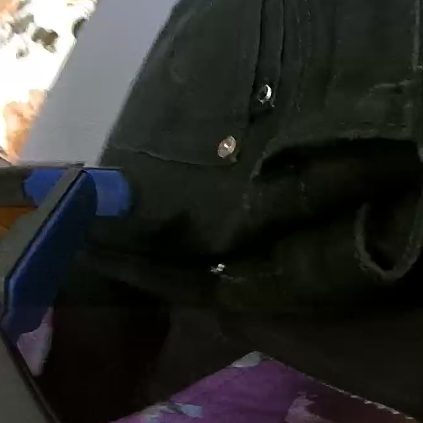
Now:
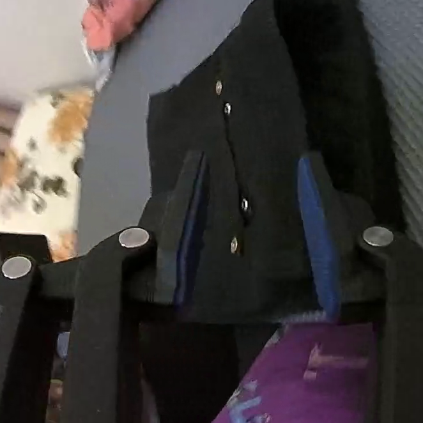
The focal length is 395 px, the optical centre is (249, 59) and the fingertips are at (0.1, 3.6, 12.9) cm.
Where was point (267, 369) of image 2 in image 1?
[224, 401]
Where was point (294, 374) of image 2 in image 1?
out of view
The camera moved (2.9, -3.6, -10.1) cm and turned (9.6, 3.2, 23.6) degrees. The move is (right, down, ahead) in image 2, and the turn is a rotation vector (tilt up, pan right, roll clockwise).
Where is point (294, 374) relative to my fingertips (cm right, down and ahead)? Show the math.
Same point in image 1: out of view, so can't triangulate
Estimated depth ≈ 19.2 cm
Right of the camera ≈ 2.9 cm
Down from the camera ≈ 20.2 cm
From the fingertips = (right, down, depth) − fingertips = (2.9, 20.2, 19.2) − (0.1, 3.6, 12.9) = (2.8, 16.6, 6.3) cm
Between the fingers? no
